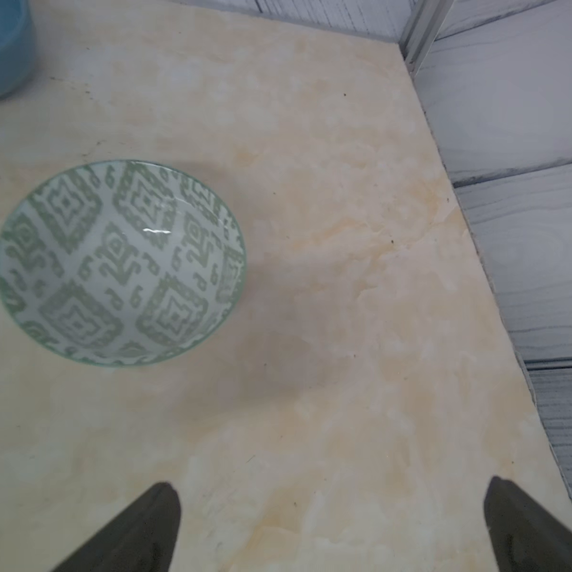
For a straight-on approach to the patterned bowl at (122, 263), shift the end effector 14.4 cm left and 1.2 cm up.
Only counting the approach direction, the patterned bowl is forward of the fingertip plane by 13.8 cm.
